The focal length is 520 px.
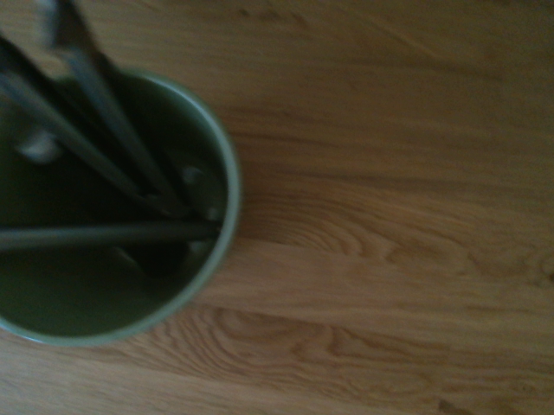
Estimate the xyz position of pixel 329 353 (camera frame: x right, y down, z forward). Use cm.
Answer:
(3.5, 10.4, 36.3)

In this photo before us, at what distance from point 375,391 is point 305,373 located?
0.049 m

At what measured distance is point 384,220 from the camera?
375 millimetres

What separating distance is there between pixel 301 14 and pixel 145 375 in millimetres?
279

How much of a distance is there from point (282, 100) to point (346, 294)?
14.8 centimetres

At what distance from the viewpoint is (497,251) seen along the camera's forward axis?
0.371 metres

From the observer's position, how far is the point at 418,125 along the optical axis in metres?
0.384

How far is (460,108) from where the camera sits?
386 mm

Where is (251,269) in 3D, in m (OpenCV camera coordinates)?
(-0.019, 0.047, 0.368)

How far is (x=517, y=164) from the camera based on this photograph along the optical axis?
38.0 cm

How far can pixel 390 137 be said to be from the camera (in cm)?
38.3

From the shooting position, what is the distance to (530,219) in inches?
14.74

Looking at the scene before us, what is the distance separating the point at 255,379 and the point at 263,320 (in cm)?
3.9

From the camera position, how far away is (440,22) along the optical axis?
1.259ft

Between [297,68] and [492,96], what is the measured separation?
0.144 m

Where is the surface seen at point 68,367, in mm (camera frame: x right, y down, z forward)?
(-142, 113, 361)

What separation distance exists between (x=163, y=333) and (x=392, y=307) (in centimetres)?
16.0

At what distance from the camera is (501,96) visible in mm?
387
